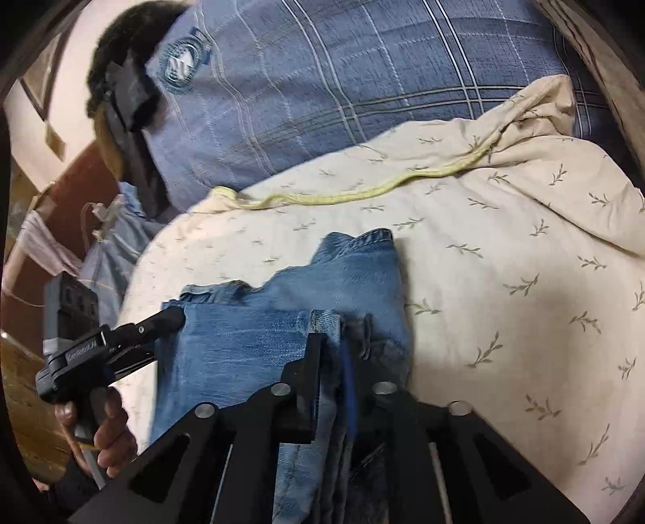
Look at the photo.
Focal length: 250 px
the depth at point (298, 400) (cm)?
7.5 centimeters
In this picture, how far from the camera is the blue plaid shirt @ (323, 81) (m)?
0.242 meters
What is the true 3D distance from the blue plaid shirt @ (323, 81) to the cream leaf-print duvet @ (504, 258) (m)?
0.284 meters
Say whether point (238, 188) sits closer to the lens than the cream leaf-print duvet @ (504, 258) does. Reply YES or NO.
NO
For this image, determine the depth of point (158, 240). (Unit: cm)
47.2 centimeters
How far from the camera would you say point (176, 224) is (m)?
0.452 meters
